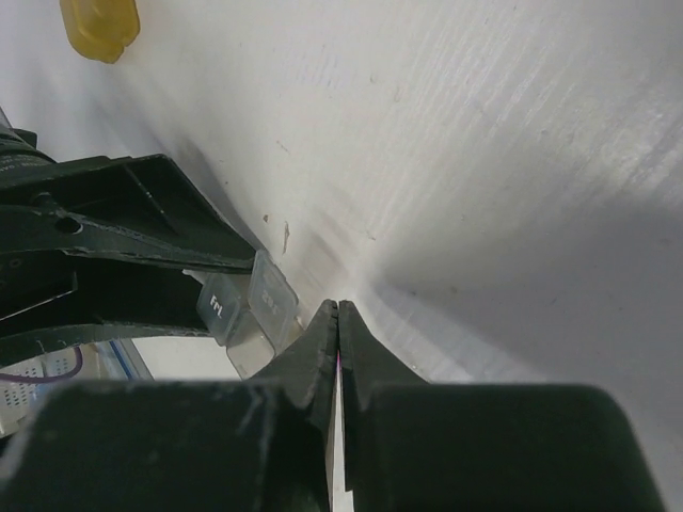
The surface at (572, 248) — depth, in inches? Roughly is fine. 4
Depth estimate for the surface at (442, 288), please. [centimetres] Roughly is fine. 14
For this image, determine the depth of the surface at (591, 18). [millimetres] 96
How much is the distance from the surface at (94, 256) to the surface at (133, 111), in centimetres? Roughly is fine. 14
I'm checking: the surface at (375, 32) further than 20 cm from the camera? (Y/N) N
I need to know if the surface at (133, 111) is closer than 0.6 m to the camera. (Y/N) Y
